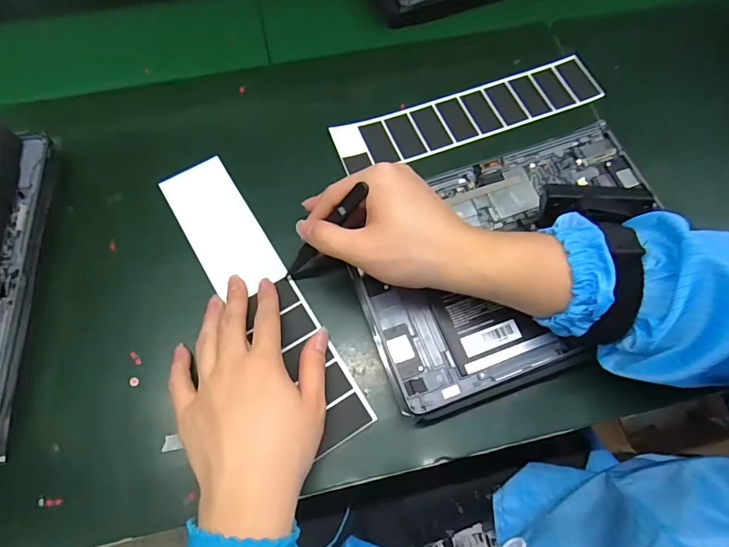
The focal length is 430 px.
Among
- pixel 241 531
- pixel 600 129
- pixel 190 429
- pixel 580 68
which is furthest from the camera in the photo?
pixel 580 68

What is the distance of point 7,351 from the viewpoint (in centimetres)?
31.0

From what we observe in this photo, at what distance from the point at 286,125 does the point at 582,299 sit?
0.302m

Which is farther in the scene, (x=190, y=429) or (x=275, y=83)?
(x=275, y=83)

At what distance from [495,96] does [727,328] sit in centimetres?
29.0

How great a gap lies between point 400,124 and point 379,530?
0.377 metres

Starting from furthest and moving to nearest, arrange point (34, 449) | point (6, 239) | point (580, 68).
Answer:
point (580, 68) > point (6, 239) > point (34, 449)

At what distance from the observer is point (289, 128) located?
0.417 m

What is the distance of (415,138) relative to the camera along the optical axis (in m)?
0.409

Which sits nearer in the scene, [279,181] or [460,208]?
[460,208]

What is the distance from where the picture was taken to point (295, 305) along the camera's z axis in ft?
1.137

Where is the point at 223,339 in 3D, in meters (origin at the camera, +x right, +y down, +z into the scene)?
(-0.099, 0.046, 0.306)

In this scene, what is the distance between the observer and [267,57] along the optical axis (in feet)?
1.491

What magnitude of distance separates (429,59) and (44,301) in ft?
1.362

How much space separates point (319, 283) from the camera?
35.4 cm

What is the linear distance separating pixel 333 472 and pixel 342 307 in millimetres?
120

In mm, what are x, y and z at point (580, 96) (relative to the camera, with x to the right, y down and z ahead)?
(212, -173, 426)

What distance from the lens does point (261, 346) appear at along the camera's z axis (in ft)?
0.982

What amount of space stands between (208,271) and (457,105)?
28.1cm

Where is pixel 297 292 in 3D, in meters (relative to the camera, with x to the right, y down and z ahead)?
(-0.054, 0.015, 0.350)

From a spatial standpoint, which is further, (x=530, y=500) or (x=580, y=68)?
(x=580, y=68)

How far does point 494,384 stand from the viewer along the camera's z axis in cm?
30.3

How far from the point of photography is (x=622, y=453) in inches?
29.10
